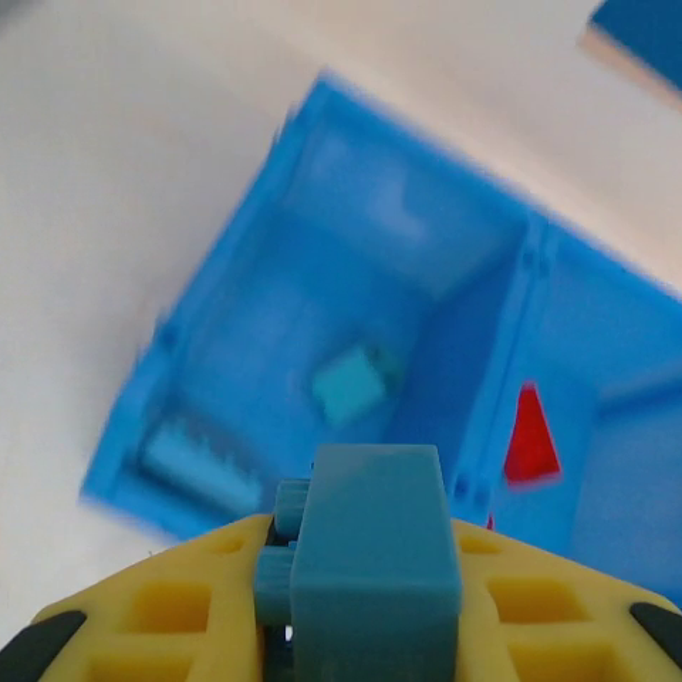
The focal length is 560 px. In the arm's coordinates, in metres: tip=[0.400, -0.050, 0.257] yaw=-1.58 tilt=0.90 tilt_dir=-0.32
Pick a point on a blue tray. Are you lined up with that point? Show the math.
Blue tray: pixel (199, 306)
Spot straight below the gripper: (358, 548)
Offset right in the picture ≈ -0.021 m
Offset up in the picture ≈ 0.100 m
Picture right, in the arm's axes = (cos(yaw), sin(yaw)) = (cos(-1.58), sin(-1.58)) = (-0.009, -1.000)
Picture up, in the arm's axes = (-sin(yaw), cos(yaw)) = (1.000, -0.009)
Move = offset right × picture right + offset up × picture up = -0.021 × (-0.009, -1.000) + 0.100 × (1.000, -0.009) = (0.100, 0.020) m
Goal = tip + move = (0.400, -0.050) + (0.100, 0.020) = (0.500, -0.030) m
Length of the move = √(0.100² + 0.020²) = 0.102 m
Lined up (within 0.02 m)? 0.102 ≥ 0.02, so no
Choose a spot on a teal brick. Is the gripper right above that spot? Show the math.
Teal brick: pixel (367, 547)
Spot straight below the gripper: (358, 548)
Offset right in the picture ≈ -0.009 m
Offset up in the picture ≈ -0.001 m
Picture right, in the arm's axes = (cos(yaw), sin(yaw)) = (cos(-1.58), sin(-1.58)) = (-0.009, -1.000)
Picture up, in the arm's axes = (-sin(yaw), cos(yaw)) = (1.000, -0.009)
Move = offset right × picture right + offset up × picture up = -0.009 × (-0.009, -1.000) + (-0.001) × (1.000, -0.009) = (-0.001, 0.009) m
Goal = tip + move = (0.400, -0.050) + (-0.001, 0.009) = (0.399, -0.041) m
Length of the move = √((-0.001)² + 0.009²) = 0.009 m
Lined up (within 0.02 m)? 0.009 < 0.02, so yes
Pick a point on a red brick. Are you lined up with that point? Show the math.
Red brick: pixel (529, 438)
Spot straight below the gripper: (358, 548)
Offset right in the picture ≈ 0.203 m
Offset up in the picture ≈ 0.077 m
Picture right, in the arm's axes = (cos(yaw), sin(yaw)) = (cos(-1.58), sin(-1.58)) = (-0.009, -1.000)
Picture up, in the arm's axes = (-sin(yaw), cos(yaw)) = (1.000, -0.009)
Move = offset right × picture right + offset up × picture up = 0.203 × (-0.009, -1.000) + 0.077 × (1.000, -0.009) = (0.075, -0.204) m
Goal = tip + move = (0.400, -0.050) + (0.075, -0.204) = (0.475, -0.254) m
Length of the move = √(0.075² + (-0.204)²) = 0.217 m
Lined up (within 0.02 m)? 0.217 ≥ 0.02, so no
